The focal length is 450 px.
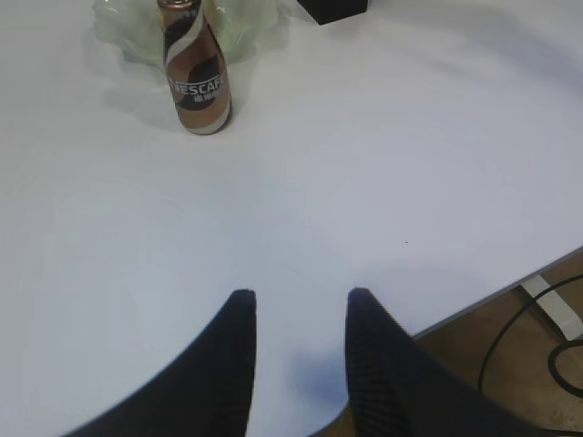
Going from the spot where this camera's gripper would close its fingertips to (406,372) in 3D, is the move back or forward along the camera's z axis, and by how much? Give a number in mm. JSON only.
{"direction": "back", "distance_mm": 42}

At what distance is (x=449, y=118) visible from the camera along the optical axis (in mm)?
476

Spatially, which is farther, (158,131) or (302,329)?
(158,131)

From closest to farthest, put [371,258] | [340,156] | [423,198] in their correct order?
[371,258]
[423,198]
[340,156]

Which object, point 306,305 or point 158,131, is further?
point 158,131

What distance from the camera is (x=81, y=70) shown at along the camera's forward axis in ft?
1.76

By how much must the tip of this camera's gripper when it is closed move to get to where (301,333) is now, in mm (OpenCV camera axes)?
(5, 66, 217)

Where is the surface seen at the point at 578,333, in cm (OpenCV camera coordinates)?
(68.7, 31.2, 108.3)

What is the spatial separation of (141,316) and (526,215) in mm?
336

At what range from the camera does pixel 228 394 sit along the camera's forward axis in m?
0.08

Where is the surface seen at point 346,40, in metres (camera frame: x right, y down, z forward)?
(0.069, -0.206, 0.567)

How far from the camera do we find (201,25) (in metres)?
0.39

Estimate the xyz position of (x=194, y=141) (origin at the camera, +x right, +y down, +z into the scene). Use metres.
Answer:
(-0.101, -0.064, 0.463)

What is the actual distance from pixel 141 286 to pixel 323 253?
15.1cm

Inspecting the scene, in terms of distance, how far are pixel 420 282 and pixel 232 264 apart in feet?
0.51

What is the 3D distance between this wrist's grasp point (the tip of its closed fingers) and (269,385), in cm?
21.8

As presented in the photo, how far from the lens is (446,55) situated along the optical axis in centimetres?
54.2

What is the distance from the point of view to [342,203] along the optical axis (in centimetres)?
41.1

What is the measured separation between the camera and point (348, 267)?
37.1 centimetres

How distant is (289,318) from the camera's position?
34.5cm

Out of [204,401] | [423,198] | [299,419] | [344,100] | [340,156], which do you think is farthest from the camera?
[344,100]

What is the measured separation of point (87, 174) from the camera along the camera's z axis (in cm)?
43.8

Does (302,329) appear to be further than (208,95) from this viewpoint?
No

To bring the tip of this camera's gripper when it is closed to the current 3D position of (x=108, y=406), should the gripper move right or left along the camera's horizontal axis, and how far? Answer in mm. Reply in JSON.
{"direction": "left", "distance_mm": 128}

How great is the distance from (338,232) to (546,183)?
203 mm

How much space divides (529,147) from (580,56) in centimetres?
18.2

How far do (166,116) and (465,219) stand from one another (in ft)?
1.06
